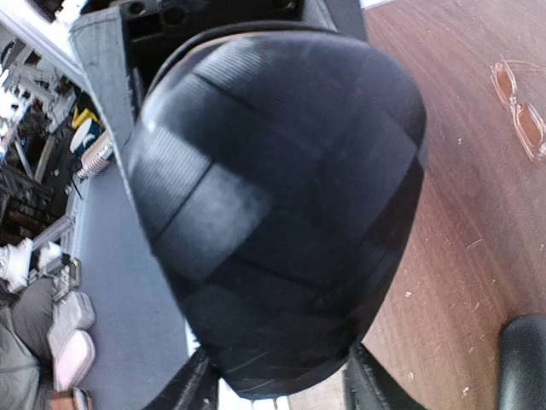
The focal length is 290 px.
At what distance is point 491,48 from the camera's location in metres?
0.322

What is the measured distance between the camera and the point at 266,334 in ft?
0.214

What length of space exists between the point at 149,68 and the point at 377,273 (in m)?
0.098

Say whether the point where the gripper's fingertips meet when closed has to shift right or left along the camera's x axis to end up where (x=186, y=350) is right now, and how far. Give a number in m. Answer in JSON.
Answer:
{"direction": "left", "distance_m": 0.124}

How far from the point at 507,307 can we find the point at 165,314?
1.416 ft

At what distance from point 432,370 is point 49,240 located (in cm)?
91.4

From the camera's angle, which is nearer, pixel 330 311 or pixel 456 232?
pixel 330 311

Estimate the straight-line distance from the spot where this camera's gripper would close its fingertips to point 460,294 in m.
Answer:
0.239

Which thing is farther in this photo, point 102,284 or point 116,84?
point 102,284

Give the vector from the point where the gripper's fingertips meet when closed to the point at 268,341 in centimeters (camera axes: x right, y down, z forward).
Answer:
(-0.4, -2.0, -2.5)

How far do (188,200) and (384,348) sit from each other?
28.5cm

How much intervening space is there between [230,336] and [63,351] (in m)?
0.586

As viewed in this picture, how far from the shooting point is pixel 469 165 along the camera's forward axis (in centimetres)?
28.6

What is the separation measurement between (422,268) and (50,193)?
391.2cm

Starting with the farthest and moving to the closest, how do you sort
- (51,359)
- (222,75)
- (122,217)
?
(51,359), (122,217), (222,75)

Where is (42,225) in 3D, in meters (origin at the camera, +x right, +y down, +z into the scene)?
(-2.588, 0.250, 2.456)

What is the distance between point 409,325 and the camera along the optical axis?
0.254 m

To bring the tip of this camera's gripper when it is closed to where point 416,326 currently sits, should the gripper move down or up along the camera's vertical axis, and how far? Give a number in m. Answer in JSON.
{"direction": "down", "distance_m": 0.069}

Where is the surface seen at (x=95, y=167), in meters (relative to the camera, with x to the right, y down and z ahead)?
(-0.446, -0.086, 0.611)

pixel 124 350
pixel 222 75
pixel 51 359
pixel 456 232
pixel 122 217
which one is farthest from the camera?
pixel 51 359

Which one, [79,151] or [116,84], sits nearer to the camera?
[116,84]

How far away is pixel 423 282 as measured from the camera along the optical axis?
0.867ft

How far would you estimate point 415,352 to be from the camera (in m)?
0.239

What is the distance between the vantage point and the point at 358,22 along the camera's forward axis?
81mm

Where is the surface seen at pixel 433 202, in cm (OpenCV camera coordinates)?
(17.5, -0.1, 29.2)

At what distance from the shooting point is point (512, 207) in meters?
0.245

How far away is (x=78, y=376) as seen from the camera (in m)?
0.390
